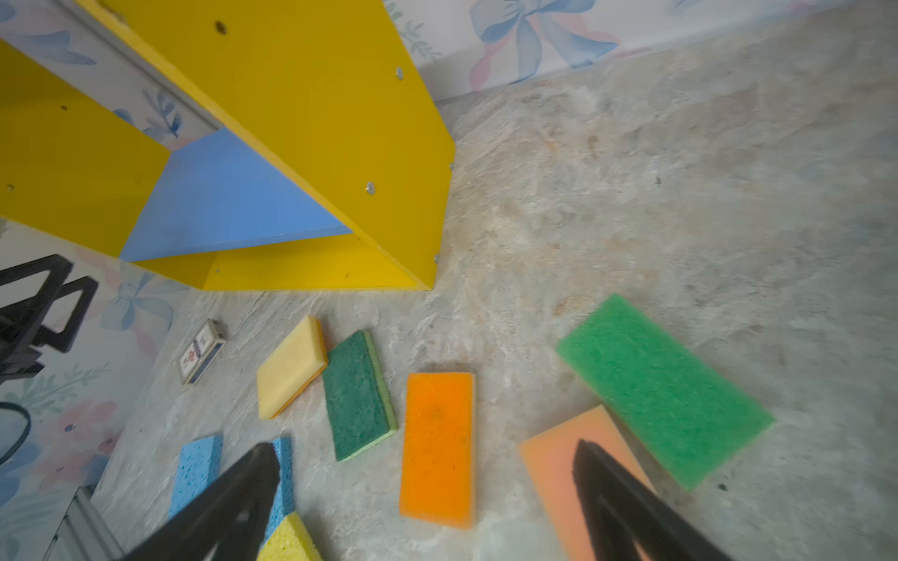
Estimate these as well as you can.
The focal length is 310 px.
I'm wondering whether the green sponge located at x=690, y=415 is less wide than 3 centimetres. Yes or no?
No.
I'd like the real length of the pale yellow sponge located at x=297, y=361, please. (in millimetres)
Maybe 124 millimetres.
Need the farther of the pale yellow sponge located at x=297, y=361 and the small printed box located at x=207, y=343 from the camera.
It would be the small printed box.
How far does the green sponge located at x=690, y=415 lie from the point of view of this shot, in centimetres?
Estimated at 21.5 centimetres.
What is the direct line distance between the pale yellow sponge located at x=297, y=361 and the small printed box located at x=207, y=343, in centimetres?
About 24.0 centimetres apart.
